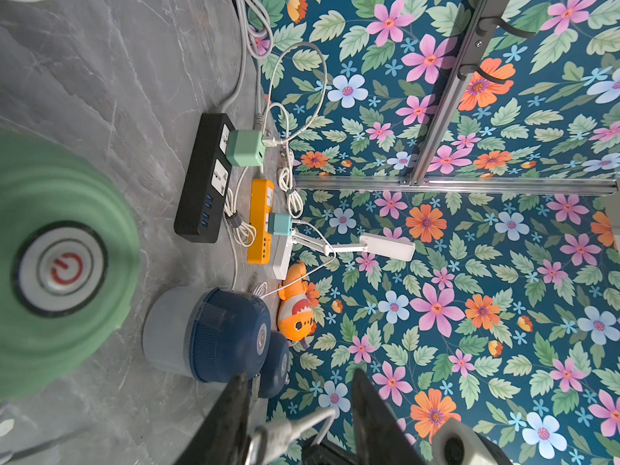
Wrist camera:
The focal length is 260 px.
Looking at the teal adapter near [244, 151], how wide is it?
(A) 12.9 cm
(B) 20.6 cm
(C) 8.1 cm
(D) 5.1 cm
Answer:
D
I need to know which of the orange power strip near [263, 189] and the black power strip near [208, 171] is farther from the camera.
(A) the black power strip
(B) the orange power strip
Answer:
B
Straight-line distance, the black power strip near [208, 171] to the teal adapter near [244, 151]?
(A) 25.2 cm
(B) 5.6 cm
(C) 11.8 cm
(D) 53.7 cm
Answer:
B
